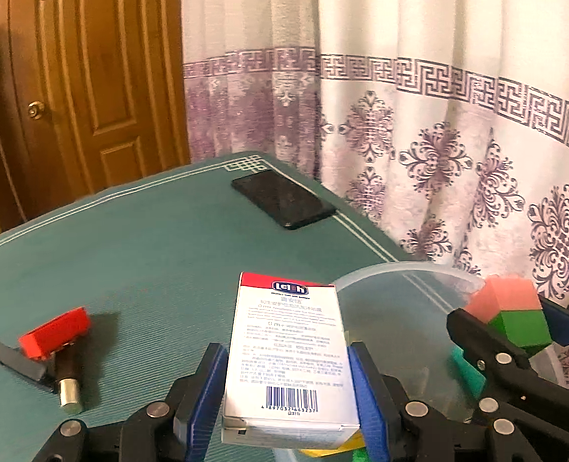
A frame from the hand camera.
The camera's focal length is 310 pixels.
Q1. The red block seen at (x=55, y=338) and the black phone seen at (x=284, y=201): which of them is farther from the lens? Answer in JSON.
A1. {"answer": "black phone"}

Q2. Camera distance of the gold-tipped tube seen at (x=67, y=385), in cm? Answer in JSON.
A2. {"answer_cm": 17.0}

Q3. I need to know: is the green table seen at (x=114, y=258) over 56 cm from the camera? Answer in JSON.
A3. {"answer": false}

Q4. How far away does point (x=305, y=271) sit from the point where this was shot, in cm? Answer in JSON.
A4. {"answer_cm": 30.2}

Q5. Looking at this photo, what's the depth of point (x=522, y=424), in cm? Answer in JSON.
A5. {"answer_cm": 5.9}

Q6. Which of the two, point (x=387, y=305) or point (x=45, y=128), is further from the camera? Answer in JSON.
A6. {"answer": "point (x=45, y=128)"}

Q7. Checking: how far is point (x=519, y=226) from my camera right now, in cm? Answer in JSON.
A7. {"answer_cm": 30.3}

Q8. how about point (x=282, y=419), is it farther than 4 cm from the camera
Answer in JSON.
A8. {"answer": true}

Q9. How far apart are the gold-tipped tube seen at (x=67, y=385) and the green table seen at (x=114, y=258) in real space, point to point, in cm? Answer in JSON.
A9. {"answer_cm": 18.2}

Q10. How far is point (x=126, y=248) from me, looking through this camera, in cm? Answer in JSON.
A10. {"answer_cm": 34.6}

